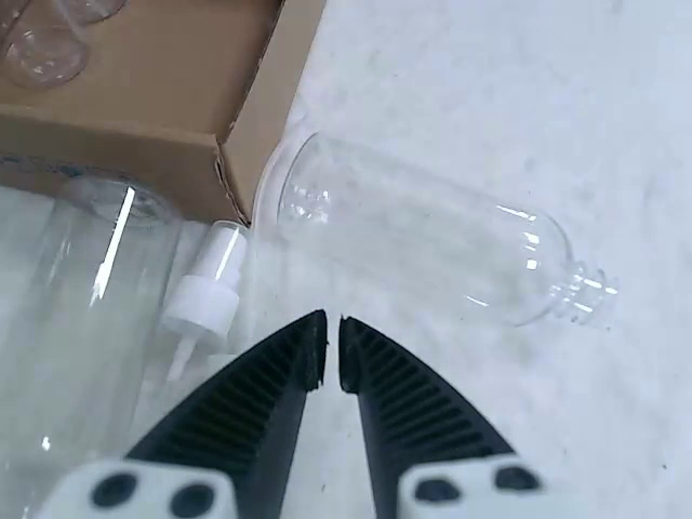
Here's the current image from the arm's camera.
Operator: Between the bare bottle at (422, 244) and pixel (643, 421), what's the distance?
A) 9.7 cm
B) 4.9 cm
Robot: A) 9.7 cm
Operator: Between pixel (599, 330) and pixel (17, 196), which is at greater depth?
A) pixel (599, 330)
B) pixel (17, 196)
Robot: B) pixel (17, 196)
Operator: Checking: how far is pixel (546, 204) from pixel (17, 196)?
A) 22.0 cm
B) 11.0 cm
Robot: A) 22.0 cm
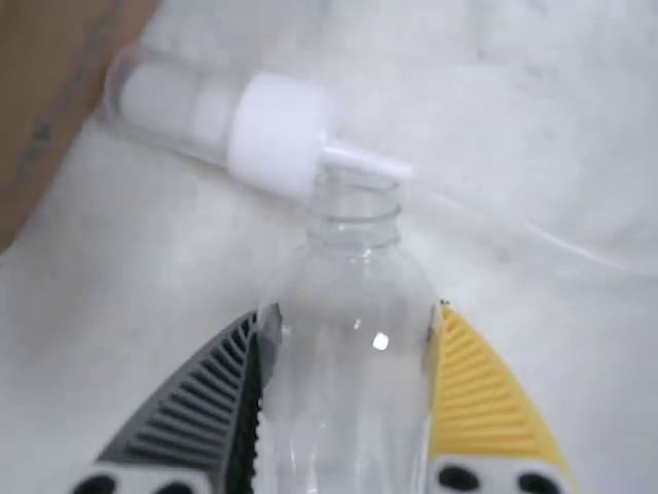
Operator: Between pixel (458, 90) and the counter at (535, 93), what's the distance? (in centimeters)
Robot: 1.9 cm.
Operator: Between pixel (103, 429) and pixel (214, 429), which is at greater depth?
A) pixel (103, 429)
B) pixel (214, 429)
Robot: A) pixel (103, 429)
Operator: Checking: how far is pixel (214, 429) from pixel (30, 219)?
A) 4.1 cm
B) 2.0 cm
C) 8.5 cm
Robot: C) 8.5 cm
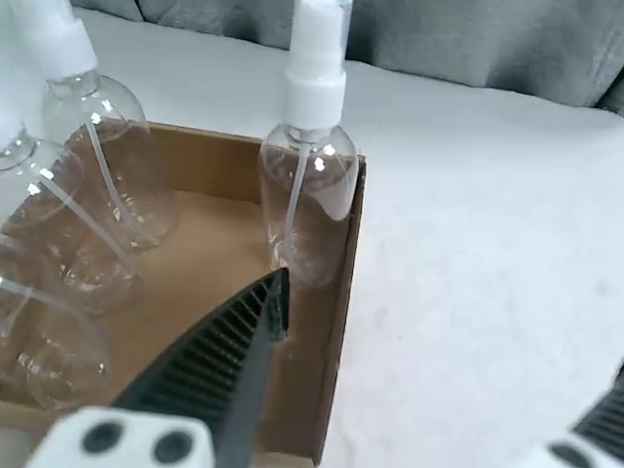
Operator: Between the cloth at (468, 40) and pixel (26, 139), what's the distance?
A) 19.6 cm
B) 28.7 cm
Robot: B) 28.7 cm
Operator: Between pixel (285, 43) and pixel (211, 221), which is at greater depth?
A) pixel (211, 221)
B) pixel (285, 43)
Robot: B) pixel (285, 43)
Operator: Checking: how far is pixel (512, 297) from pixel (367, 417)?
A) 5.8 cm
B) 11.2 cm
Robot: B) 11.2 cm
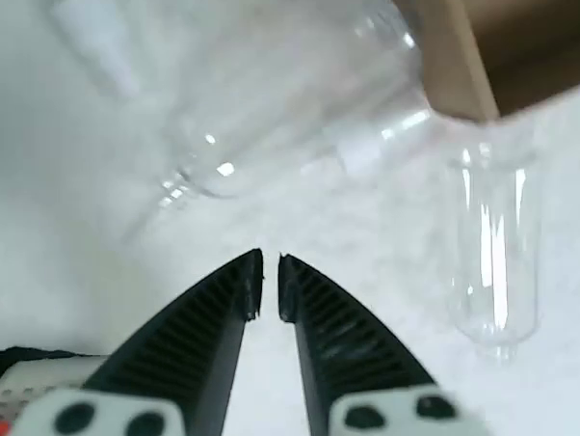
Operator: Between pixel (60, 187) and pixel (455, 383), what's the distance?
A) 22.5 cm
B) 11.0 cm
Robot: A) 22.5 cm
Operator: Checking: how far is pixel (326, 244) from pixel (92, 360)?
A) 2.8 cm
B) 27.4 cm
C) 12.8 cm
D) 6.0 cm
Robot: C) 12.8 cm
